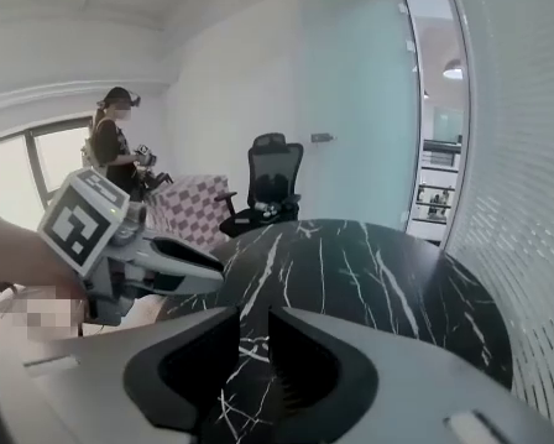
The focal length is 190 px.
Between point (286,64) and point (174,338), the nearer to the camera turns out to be point (174,338).
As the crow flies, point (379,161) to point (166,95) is 9.3 feet.
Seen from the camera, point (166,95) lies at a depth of 6.8 feet.
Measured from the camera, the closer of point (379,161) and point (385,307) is point (385,307).
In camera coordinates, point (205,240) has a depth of 5.0 feet.
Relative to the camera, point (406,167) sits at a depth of 4.5 feet.
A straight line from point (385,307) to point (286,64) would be 6.2 feet long.
